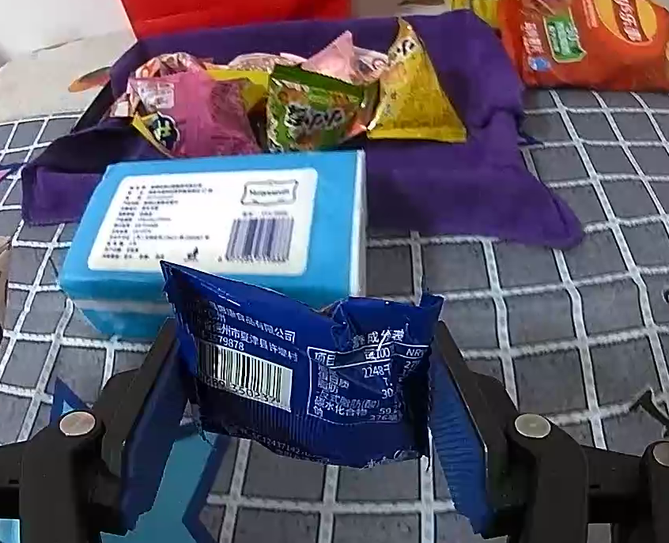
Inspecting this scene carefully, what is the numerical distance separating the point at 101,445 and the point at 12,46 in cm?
70.7

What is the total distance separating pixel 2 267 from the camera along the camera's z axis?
0.470 ft

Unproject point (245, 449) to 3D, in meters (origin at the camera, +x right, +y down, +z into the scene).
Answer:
(-0.041, 0.086, 0.219)

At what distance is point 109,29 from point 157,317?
48.1cm

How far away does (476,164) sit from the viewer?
28.1cm

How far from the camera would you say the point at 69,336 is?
0.857 feet

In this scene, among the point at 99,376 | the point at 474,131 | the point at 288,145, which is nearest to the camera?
the point at 99,376

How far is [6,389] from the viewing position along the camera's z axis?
0.241 m

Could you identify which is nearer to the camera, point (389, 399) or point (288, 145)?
point (389, 399)

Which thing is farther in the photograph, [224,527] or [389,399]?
[224,527]

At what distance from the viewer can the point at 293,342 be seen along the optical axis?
98mm

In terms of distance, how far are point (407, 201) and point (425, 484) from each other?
15.3 centimetres

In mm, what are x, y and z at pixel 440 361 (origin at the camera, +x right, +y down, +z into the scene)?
(23, 19, 101)

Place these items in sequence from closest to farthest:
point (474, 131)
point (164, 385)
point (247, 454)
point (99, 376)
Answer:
point (164, 385) → point (247, 454) → point (99, 376) → point (474, 131)

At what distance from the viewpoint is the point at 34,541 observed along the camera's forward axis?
1.98 inches

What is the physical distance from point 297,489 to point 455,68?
13.00 inches

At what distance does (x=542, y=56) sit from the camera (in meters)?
0.329

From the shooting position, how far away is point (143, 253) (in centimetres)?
22.3

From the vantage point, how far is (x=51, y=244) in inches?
12.23

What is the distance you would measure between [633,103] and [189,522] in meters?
0.422

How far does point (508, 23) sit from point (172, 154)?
290 millimetres

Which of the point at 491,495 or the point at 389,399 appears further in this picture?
the point at 389,399

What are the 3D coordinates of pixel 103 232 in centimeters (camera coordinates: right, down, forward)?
(-12.0, -1.8, 23.3)
